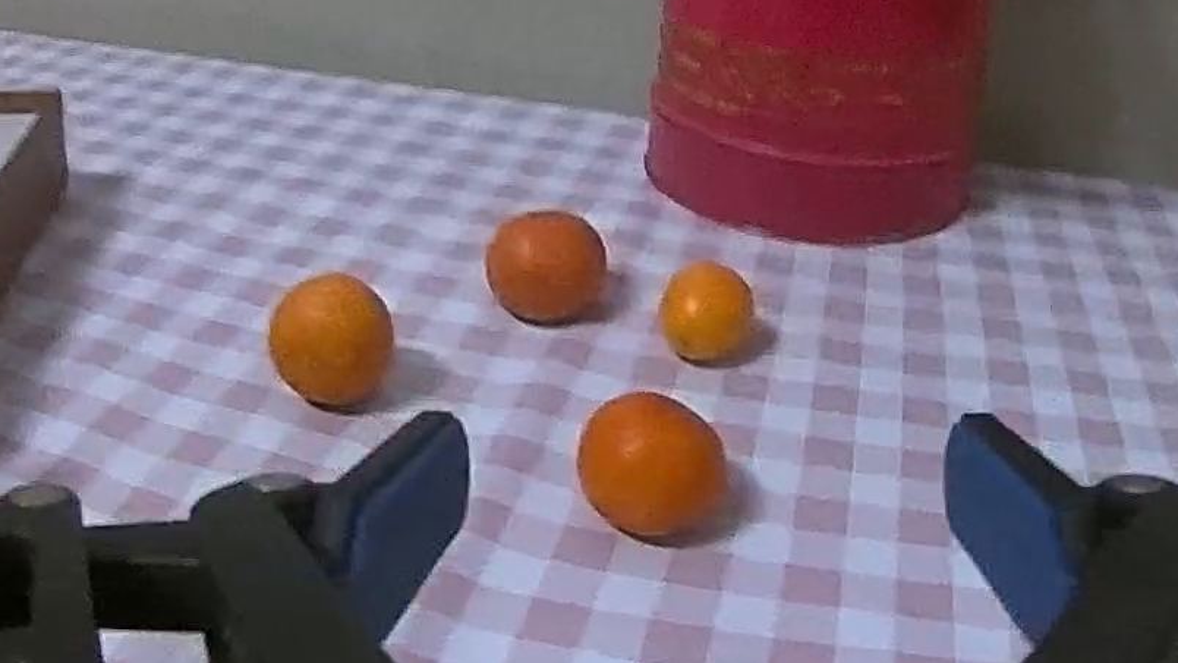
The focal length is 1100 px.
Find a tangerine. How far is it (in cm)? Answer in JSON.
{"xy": [547, 261], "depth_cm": 36.7}
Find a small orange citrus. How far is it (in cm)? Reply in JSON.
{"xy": [327, 333], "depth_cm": 30.3}
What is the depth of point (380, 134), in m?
0.52
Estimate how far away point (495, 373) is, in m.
0.35
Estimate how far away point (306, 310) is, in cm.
30.6
